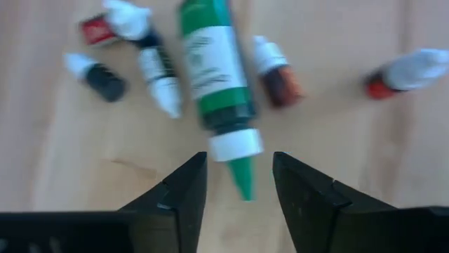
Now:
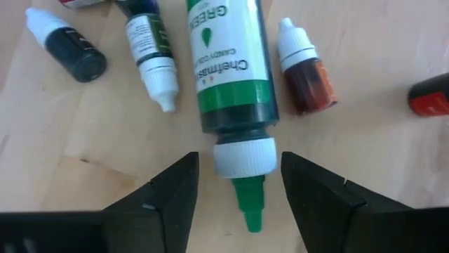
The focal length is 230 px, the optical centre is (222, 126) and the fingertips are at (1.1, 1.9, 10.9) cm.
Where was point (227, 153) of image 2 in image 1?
[221, 142]
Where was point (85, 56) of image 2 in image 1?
[111, 83]
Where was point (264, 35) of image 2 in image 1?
[240, 52]
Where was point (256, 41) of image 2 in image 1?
[233, 59]
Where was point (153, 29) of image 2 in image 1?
[158, 57]
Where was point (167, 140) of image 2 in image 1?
[177, 139]
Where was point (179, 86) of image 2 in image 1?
[183, 97]
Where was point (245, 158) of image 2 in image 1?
[235, 145]
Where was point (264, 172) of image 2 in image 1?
[251, 154]
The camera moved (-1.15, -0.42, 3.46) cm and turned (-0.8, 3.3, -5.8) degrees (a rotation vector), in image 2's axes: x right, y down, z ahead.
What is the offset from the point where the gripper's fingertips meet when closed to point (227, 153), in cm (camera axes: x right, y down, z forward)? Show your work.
Match in image 1: (221, 142)
Lens distortion: small
With the camera's turn undone = (221, 142) rotated by (0.8, -3.3, 5.8) degrees = (206, 138)
Parallax in x = 206 - 227 = -21 px
Pixels from centre = 206 - 222 = -16 px
Depth = (focal length * move right - pixels from centre * move ahead) / parallax = (230 * (-1.15) - (-16) * 3.46) / (-21) = (-264.5 - (-55.36)) / (-21) = -209.14 / (-21) = 10.0 cm
Right of the camera = (x - centre x) * depth / focal length = (227 - 222) * 10.0 / 230 = 0.2 cm
Down from the camera = (y - centre y) * depth / focal length = (153 - 126) * 10.0 / 230 = 1.2 cm
Offset = (right, down, depth) - fingertips = (0.2, 1.2, 10.0) - (1.1, 1.9, 10.9) = (-0.9, -0.7, -0.9) cm
Is that point where the fingertips would close? yes
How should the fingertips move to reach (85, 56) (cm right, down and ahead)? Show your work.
Match in image 1: (111, 83)
Lens distortion: small
With the camera's turn undone = (111, 83) rotated by (0.8, -3.3, 5.8) degrees = (99, 66)
Parallax in x = 99 - 85 = 14 px
Pixels from centre = 99 - 222 = -123 px
Depth = (focal length * move right - pixels from centre * move ahead) / parallax = (230 * (-1.15) - (-123) * 3.46) / 14 = (-264.5 - (-425.58)) / 14 = 161.08 / 14 = 11.5 cm
Right of the camera = (x - centre x) * depth / focal length = (85 - 222) * 11.5 / 230 = -6.8 cm
Down from the camera = (y - centre y) * depth / focal length = (56 - 126) * 11.5 / 230 = -3.5 cm
Offset = (right, down, depth) - fingertips = (-6.8, -3.5, 11.5) - (1.1, 1.9, 10.9) = (-7.9, -5.4, 0.6) cm
Is that point where the fingertips would close? no
